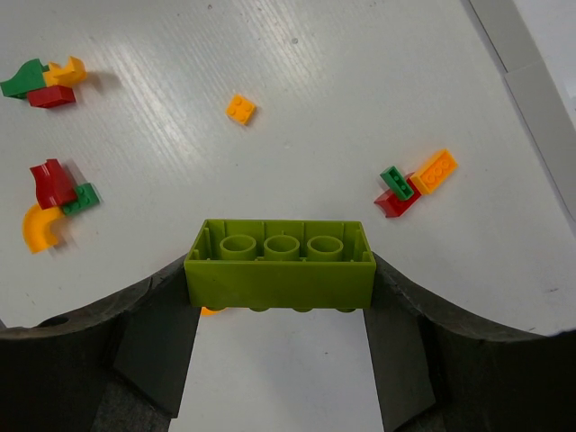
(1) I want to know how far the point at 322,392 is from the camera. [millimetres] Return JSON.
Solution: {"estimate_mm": 295}
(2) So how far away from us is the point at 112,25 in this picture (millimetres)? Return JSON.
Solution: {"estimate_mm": 247}
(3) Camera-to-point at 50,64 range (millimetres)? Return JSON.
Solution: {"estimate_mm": 228}
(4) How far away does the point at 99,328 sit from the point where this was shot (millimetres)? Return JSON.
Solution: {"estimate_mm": 70}
